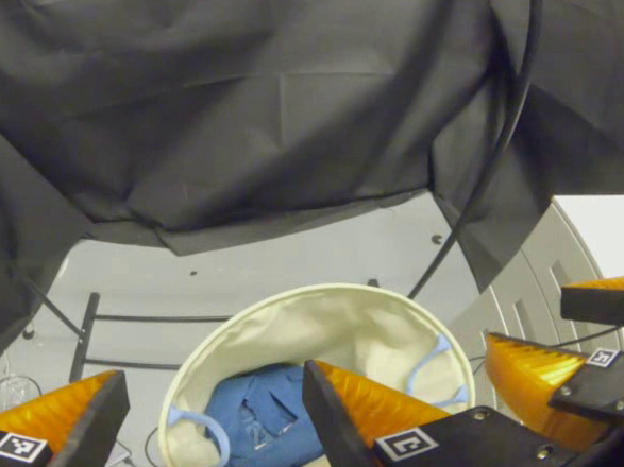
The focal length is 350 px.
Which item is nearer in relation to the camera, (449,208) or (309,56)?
(309,56)

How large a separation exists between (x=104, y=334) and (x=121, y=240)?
0.379 meters

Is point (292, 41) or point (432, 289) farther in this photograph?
point (432, 289)

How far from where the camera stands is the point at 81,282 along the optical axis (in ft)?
3.030

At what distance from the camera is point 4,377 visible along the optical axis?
64.2 centimetres

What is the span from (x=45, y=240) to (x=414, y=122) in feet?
4.096

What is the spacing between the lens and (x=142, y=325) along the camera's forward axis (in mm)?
865

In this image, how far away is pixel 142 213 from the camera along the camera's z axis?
3.198 feet

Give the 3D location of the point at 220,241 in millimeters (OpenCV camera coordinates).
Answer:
(-287, 31, 1047)

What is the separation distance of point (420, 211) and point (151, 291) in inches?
37.27

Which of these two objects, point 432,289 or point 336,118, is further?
point 432,289

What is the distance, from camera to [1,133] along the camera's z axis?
63.3cm

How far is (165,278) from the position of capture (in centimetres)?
96.9

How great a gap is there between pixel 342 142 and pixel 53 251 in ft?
3.364

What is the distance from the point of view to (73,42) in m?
0.558

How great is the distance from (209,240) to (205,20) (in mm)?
739

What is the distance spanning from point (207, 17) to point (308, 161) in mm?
517

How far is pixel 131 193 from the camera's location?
0.937 metres

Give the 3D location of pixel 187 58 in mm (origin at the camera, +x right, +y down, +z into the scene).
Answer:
(-277, -483, 680)

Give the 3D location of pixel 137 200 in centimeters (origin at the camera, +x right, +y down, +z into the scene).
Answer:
(-53.7, -11.4, 94.7)

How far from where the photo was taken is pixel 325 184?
3.360ft
